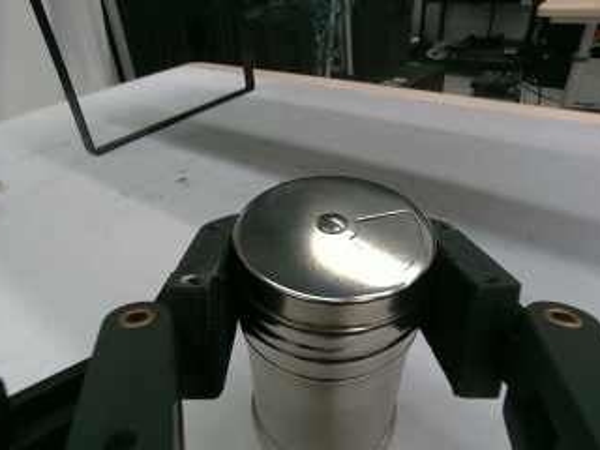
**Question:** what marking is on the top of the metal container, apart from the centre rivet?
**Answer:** There's a raised, wedge-shaped outline pressed into the metal.

**Question:** Distance from camera: which is greater, the spot at pixel (x=398, y=32) or the spot at pixel (x=387, y=77)?
**Answer:** the spot at pixel (x=398, y=32)

**Question:** does the camera sit more than 0.043m from the shaker at (x=327, y=366)
(Y/N)
**Answer:** Y

**Question:** Does the spot at pixel (x=287, y=47) lie farther from the camera than the flat round lid at (x=334, y=246)? (Y/N)
**Answer:** Y

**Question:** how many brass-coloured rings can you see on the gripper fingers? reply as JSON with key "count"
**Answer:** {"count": 2}

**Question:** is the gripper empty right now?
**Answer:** No, it's holding something.

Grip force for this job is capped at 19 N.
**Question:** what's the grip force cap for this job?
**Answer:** The grip force cap is 19 N.

